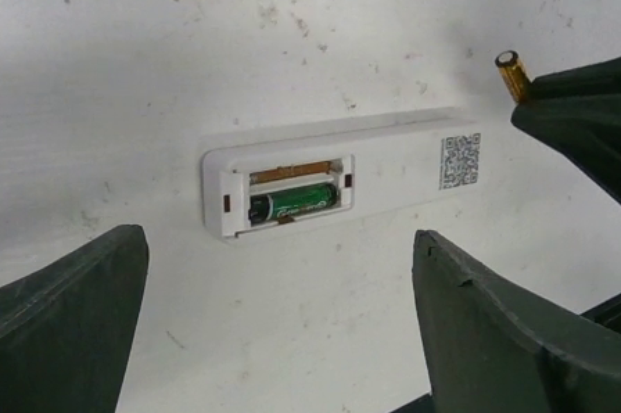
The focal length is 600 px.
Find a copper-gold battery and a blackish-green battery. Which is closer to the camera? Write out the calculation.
Copper-gold battery: at (512, 71), depth ≈ 26.7 cm
Blackish-green battery: at (279, 204), depth ≈ 23.7 cm
Depths: 23.7 < 26.7
Answer: blackish-green battery
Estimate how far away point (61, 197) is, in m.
0.207
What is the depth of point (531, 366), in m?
0.072
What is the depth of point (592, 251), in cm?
42.6
